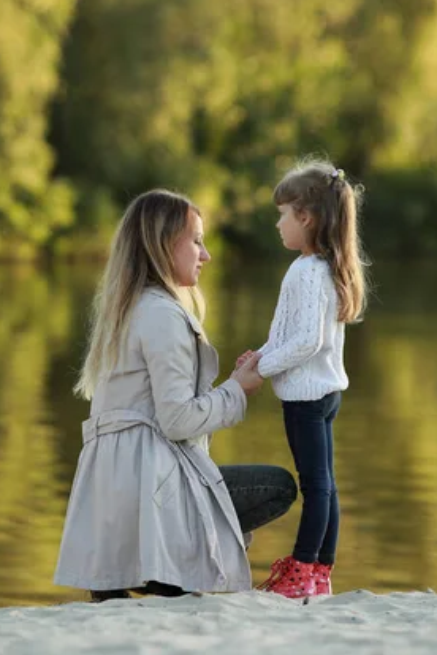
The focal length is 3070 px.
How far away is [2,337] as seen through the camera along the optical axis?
2703 cm

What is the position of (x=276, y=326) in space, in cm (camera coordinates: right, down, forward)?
(15, 0, 794)

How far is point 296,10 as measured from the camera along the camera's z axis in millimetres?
53780

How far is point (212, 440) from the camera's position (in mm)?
16882

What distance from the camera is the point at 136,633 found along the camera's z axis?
631 centimetres

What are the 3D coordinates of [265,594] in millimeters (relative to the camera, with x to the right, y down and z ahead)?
(114, 653, 7532)

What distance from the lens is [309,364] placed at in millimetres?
7914

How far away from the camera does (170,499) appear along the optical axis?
24.5 ft

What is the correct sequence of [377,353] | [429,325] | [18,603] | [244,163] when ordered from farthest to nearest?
[244,163]
[429,325]
[377,353]
[18,603]

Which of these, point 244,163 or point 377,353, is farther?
point 244,163

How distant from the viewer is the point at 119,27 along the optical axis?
158 ft

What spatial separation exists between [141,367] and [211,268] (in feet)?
146

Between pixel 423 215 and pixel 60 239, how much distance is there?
1217cm

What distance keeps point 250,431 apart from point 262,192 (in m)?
40.5

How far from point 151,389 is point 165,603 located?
2.27 ft

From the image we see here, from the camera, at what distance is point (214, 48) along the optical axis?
166 ft

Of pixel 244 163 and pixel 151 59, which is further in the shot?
pixel 244 163

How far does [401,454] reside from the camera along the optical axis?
52.7 feet

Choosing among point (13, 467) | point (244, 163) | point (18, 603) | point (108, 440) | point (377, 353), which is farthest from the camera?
point (244, 163)

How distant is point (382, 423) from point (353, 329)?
488 inches

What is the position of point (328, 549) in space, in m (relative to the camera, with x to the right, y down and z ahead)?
(0.29, 0.58, 8.06)

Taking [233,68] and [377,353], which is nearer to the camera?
[377,353]

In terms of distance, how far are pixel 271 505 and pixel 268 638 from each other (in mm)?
1728
